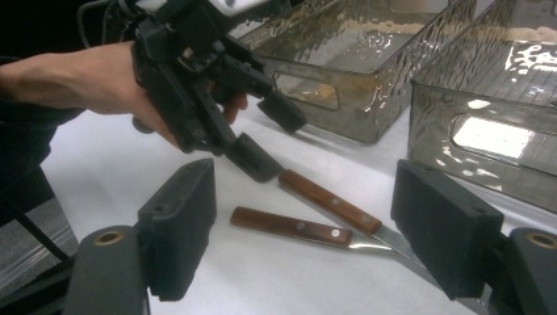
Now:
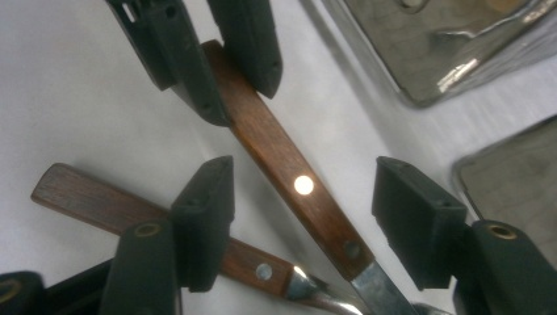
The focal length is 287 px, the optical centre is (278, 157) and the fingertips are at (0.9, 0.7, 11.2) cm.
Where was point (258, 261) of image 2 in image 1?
[331, 229]
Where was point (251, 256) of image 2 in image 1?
[326, 230]
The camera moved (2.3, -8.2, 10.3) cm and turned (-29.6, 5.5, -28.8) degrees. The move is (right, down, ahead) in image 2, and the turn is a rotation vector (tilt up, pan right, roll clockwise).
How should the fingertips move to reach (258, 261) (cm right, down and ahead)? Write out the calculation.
Match in image 1: (331, 229)
Lens distortion: small
With the camera's turn undone = (331, 229) rotated by (29.6, -5.5, 28.8) degrees = (300, 93)
Parallax in y = 93 - 261 = -168 px
Pixels from centre = 93 - 157 = -64 px
Depth = (focal length * move down - pixels from centre * move ahead) / parallax = (287 * (-8.2) - (-64) * 10.3) / (-168) = (-2353.4 - (-659.2)) / (-168) = -1694.2 / (-168) = 10.1 cm
Right of the camera = (x - centre x) * depth / focal length = (258 - 278) * 10.1 / 287 = -0.7 cm
Down from the camera = (y - centre y) * depth / focal length = (261 - 157) * 10.1 / 287 = 3.7 cm
Offset = (right, down, depth) - fingertips = (-0.7, 3.7, 10.1) - (0.9, 0.7, 11.2) = (-1.6, 3.0, -1.1) cm
Would closing now pinch that exact spot? no
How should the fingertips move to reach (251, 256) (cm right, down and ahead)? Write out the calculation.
Match in image 1: (326, 230)
Lens distortion: small
With the camera's turn undone = (326, 230) rotated by (29.6, -5.5, 28.8) degrees = (295, 92)
Parallax in y = 92 - 256 = -164 px
Pixels from centre = 92 - 157 = -65 px
Depth = (focal length * move down - pixels from centre * move ahead) / parallax = (287 * (-8.2) - (-65) * 10.3) / (-164) = (-2353.4 - (-669.5)) / (-164) = -1683.9 / (-164) = 10.3 cm
Right of the camera = (x - centre x) * depth / focal length = (251 - 278) * 10.3 / 287 = -1.0 cm
Down from the camera = (y - centre y) * depth / focal length = (256 - 157) * 10.3 / 287 = 3.6 cm
Offset = (right, down, depth) - fingertips = (-1.0, 3.6, 10.3) - (0.9, 0.7, 11.2) = (-1.9, 2.9, -0.9) cm
Would closing now pinch that exact spot? no
